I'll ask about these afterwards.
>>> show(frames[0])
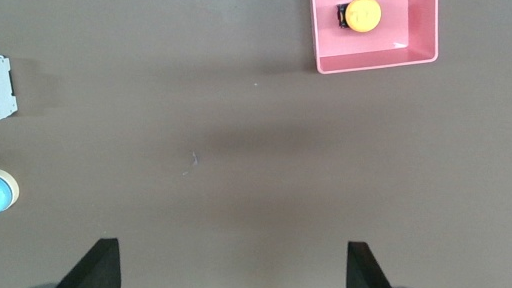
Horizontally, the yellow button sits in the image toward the right.
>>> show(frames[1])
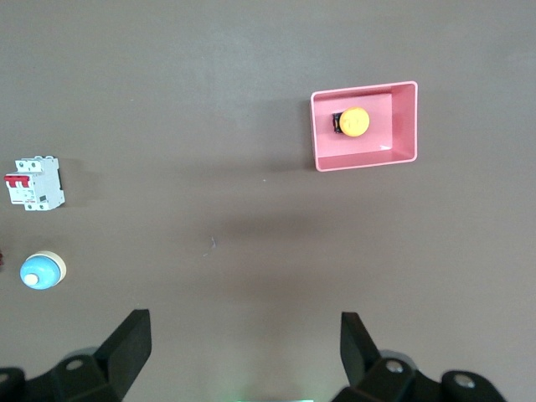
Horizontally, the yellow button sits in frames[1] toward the right.
